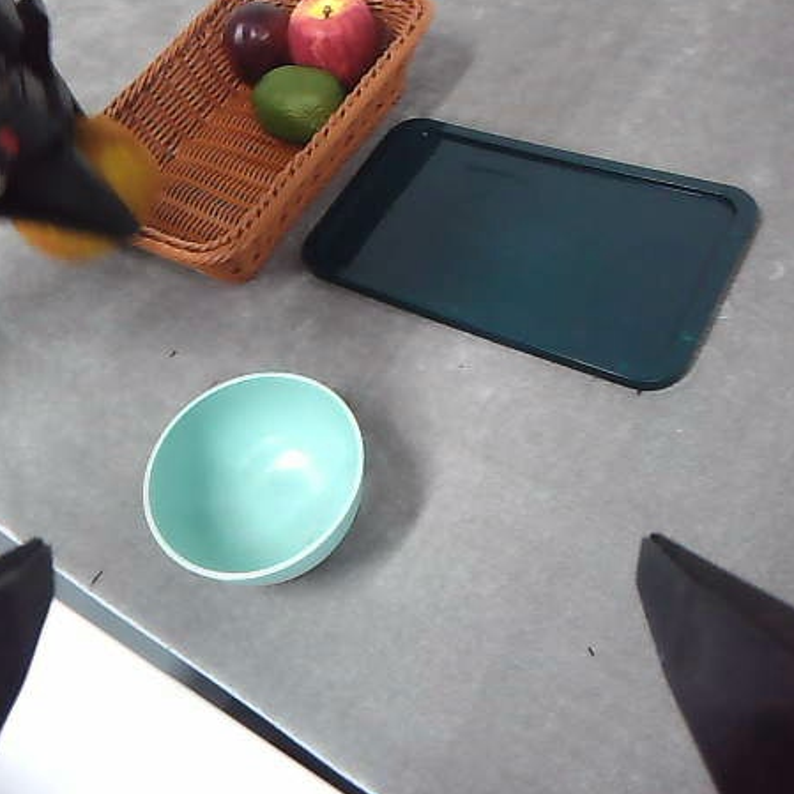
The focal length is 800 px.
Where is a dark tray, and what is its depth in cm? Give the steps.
Position in the image: (529, 244)
Edge pixels: (354, 176), (722, 301)
Apparent size = sqrt((722 - 354)**2 + (301 - 176)**2) = 389 px
Real size ~ 26.9 cm
Distance from the camera = focal length * real size / apparent size = 800 * 26.9 / 389 = 55.3 cm
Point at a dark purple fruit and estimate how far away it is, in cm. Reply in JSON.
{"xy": [255, 32], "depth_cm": 61.5}
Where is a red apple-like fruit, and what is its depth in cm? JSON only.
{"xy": [333, 32], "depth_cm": 58.8}
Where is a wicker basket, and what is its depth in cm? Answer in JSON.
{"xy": [218, 179], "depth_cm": 62.1}
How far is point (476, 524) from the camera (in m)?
0.433
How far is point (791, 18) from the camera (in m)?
0.598
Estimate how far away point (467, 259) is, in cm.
53.2
